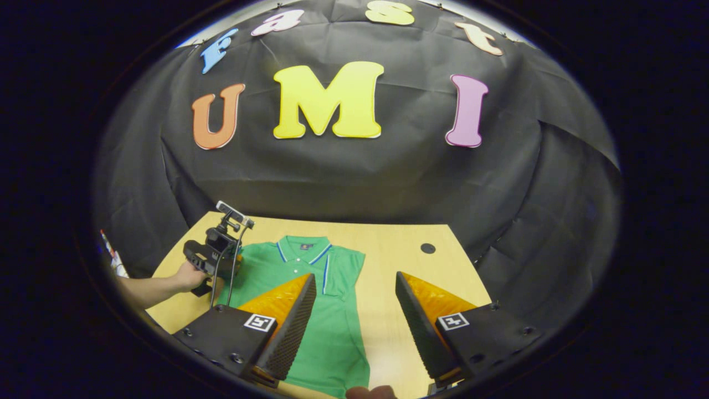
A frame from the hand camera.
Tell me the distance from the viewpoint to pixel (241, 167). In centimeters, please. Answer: 56.7 cm.
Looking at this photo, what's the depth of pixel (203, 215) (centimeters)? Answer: Around 69.0 cm.
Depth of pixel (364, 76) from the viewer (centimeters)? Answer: Somewhere near 42.2 cm.
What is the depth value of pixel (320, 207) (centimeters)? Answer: It's 66.6 cm away.
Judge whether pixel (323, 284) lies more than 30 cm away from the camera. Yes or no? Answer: Yes
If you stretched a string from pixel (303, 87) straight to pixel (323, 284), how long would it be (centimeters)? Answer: Best guess: 66.9 cm.
